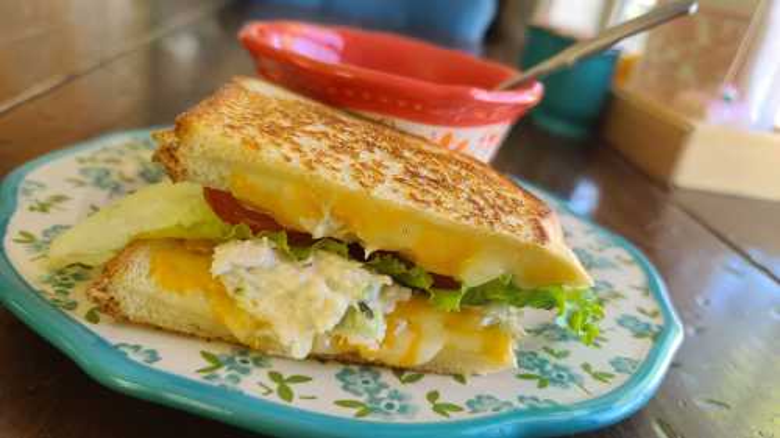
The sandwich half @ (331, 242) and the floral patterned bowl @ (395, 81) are 8.6 cm apart.
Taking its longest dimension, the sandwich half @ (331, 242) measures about 15.2 cm.
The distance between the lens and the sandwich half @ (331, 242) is 30.1 cm.
